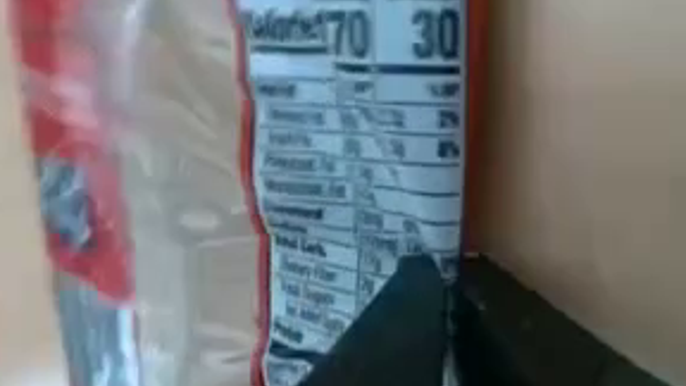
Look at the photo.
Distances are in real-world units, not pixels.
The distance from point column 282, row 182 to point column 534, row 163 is 38 millimeters.
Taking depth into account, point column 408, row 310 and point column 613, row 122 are 30 millimeters apart.
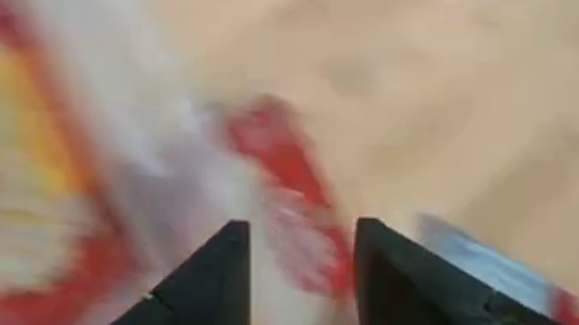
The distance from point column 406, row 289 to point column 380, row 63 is 342 millimeters.
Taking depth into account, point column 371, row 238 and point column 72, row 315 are 224 millimeters apart.
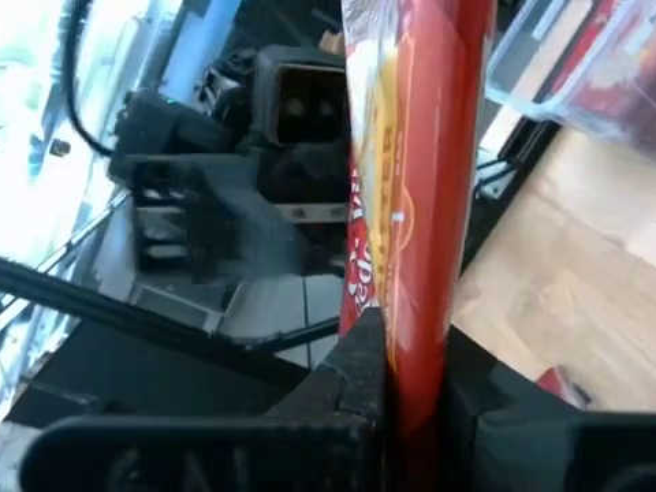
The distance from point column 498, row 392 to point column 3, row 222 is 4888 millimeters.
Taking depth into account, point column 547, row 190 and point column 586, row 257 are 131 millimeters apart.
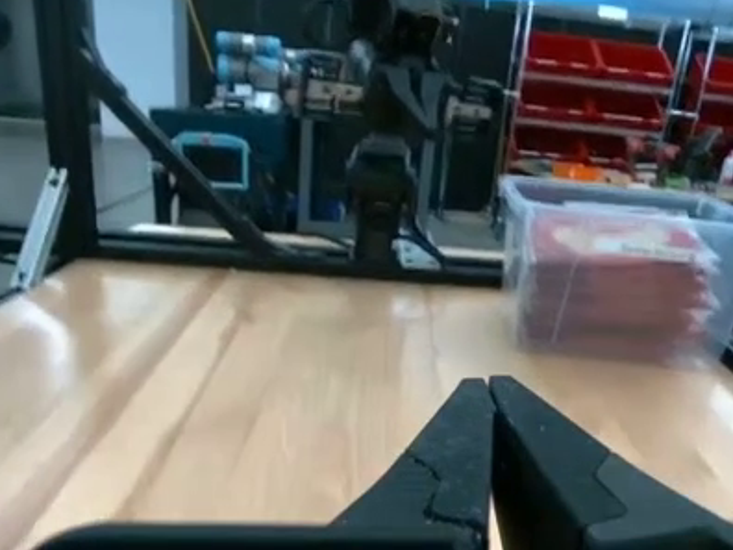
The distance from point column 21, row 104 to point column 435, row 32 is 5513 millimeters.
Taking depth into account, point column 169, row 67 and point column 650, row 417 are 5114 millimeters apart.
